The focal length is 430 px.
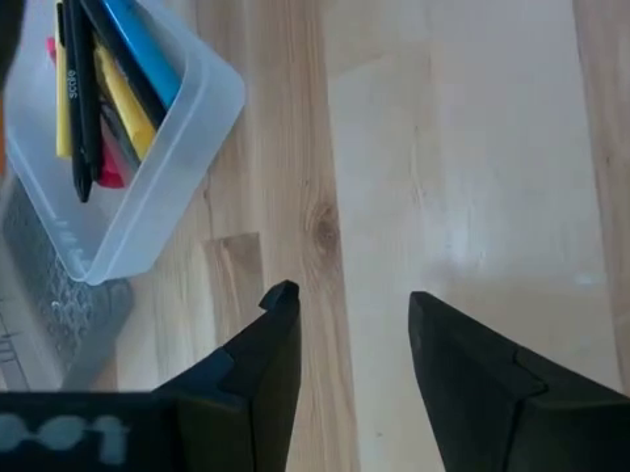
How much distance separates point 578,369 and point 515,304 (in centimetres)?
2.4

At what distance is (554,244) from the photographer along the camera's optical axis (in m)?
0.13

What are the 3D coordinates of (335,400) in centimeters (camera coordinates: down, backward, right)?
(6.7, -17.1, 0.8)

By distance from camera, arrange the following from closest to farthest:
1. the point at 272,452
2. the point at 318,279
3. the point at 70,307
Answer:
the point at 272,452, the point at 318,279, the point at 70,307

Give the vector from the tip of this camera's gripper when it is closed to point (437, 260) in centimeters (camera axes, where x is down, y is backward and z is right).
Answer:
(-1.2, -3.8, 3.1)

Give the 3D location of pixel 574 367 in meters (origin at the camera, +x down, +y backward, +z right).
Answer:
(0.039, -0.122, 0.076)

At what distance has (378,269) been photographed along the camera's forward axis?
161 millimetres

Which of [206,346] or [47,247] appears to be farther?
[47,247]

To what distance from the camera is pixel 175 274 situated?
0.23m

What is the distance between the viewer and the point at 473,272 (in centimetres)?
14.0

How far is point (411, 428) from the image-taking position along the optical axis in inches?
5.98

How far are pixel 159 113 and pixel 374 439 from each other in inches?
7.21

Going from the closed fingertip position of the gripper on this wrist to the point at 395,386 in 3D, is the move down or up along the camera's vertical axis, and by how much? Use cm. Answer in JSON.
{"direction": "down", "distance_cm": 3.5}

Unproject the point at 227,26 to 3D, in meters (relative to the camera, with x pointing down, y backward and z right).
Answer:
(-0.103, -0.211, -0.043)

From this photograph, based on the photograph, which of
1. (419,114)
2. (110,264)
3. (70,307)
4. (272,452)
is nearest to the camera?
(272,452)

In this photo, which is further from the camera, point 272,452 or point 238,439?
point 272,452

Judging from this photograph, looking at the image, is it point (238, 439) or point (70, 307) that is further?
point (70, 307)

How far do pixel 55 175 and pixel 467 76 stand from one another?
0.24 metres

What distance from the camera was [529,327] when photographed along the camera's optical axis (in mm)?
129

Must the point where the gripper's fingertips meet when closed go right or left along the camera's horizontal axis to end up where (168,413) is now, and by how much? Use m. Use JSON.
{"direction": "left", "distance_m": 0.024}

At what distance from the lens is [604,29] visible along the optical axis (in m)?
0.12

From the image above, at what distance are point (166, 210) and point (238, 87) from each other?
67mm

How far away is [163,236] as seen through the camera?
21.3 centimetres

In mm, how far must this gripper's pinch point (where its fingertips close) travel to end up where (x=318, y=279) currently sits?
69

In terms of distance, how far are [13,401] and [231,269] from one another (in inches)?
6.81

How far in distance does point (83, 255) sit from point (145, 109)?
84 mm

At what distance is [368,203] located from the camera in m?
0.16
